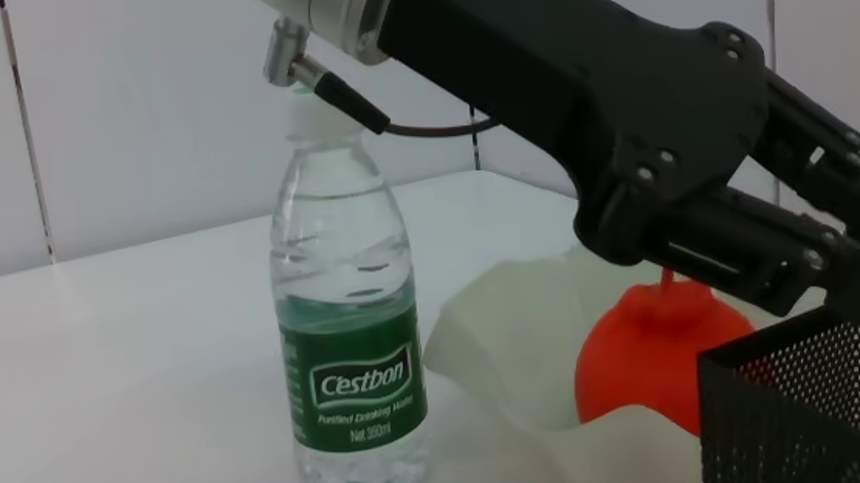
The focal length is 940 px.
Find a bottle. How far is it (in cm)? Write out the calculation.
Position in the image: (343, 268)
Opposite edges: (275, 301), (414, 287)
Apparent span = √((414 - 275)² + (301 - 287)²) = 140 px
Real span ≈ 5.8 cm
Depth = focal length × real span / apparent span = 940 × 5.8 / 140 = 38.9 cm
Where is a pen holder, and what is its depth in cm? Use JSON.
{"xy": [755, 412], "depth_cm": 25.5}
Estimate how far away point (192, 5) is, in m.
0.831
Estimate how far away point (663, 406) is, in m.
0.391
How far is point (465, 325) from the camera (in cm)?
46.5
